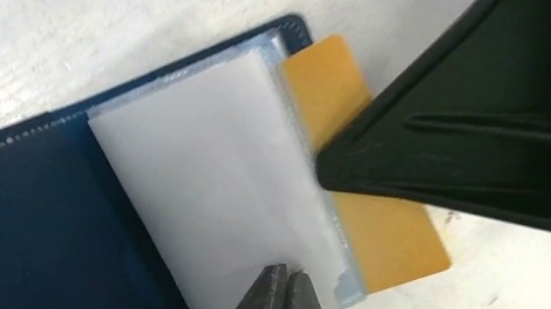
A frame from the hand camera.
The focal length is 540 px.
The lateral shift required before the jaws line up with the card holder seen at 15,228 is 7.9 centimetres left.
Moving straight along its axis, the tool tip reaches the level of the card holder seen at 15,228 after 1.4 centimetres.
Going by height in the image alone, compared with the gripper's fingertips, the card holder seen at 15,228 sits higher.
